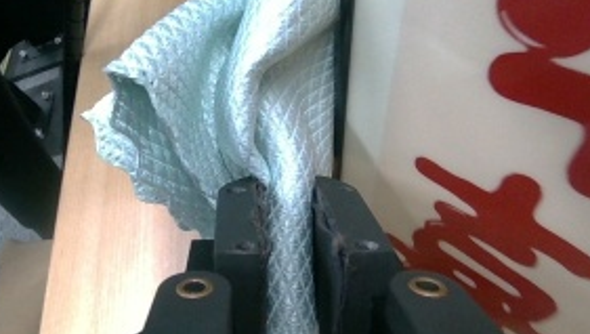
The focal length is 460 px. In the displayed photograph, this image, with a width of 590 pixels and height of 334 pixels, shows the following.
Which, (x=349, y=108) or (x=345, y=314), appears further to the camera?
(x=349, y=108)

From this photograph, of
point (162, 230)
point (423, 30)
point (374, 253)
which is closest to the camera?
point (374, 253)

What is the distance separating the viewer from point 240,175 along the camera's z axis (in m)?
0.099

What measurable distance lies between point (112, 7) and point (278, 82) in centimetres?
24.8

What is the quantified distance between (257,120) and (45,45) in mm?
1579

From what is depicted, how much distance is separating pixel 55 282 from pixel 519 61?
0.198 m

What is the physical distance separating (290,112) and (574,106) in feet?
0.161

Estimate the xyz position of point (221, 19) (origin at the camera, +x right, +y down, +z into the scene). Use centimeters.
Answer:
(-1.6, -3.1, 9.6)

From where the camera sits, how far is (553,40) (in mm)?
78

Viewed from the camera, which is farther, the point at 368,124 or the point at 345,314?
the point at 368,124

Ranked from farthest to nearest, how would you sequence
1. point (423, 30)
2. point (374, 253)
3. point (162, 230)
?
point (162, 230) → point (423, 30) → point (374, 253)

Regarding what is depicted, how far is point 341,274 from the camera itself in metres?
0.075

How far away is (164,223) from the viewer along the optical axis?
0.647ft

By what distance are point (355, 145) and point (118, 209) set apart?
14.0 cm

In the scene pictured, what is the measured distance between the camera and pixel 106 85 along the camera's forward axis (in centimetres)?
25.6

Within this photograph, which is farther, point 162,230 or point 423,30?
point 162,230

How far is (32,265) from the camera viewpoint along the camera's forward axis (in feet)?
0.758

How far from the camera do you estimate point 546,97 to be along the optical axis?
0.272ft

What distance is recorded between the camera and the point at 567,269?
0.098 meters

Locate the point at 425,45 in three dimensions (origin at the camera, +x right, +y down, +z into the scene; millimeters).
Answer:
(26, -24, 96)

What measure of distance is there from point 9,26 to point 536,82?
1449mm

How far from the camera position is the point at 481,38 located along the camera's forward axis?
0.283 feet

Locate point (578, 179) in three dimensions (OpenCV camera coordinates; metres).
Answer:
(0.050, 0.002, 0.086)
